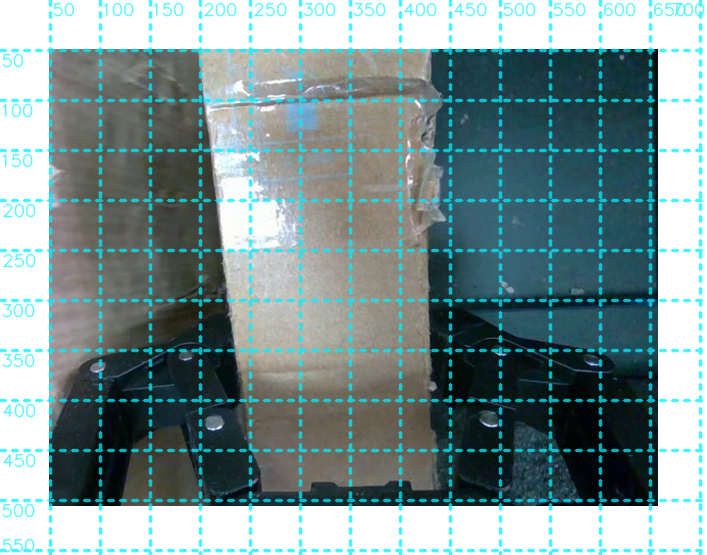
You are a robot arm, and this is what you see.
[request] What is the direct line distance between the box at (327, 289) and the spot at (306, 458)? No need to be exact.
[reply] It's about 5 centimetres.
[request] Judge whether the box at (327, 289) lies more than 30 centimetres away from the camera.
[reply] no
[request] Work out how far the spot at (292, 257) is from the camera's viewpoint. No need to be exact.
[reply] I'd estimate 12 centimetres.
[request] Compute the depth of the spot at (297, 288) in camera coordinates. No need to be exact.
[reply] About 12 centimetres.
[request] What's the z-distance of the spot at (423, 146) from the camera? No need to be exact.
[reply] Around 12 centimetres.
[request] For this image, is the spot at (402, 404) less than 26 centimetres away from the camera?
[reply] yes
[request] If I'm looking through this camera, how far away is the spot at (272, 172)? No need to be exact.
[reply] Its depth is about 12 centimetres.
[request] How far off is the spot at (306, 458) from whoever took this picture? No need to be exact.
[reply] Roughly 12 centimetres.
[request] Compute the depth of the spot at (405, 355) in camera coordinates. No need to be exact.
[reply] Estimated at 12 centimetres.
